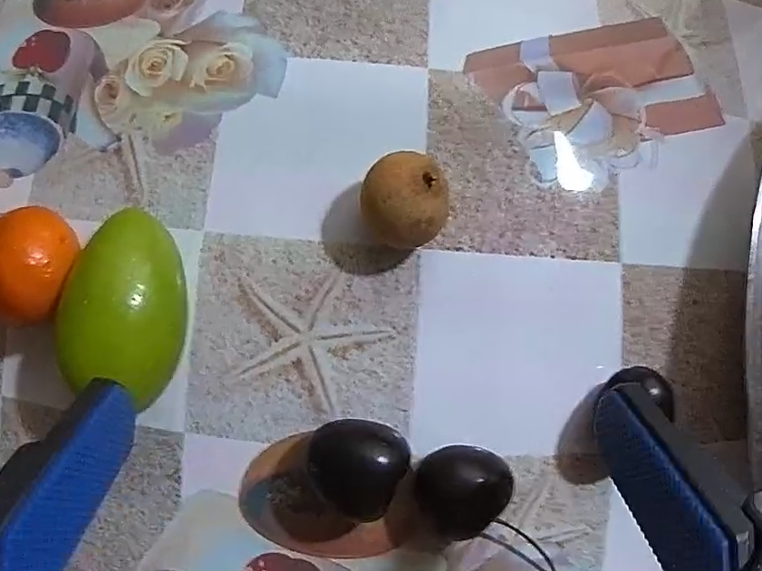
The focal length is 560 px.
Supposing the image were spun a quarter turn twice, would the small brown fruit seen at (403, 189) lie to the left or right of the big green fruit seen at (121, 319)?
left
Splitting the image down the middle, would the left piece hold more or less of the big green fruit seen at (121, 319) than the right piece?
more
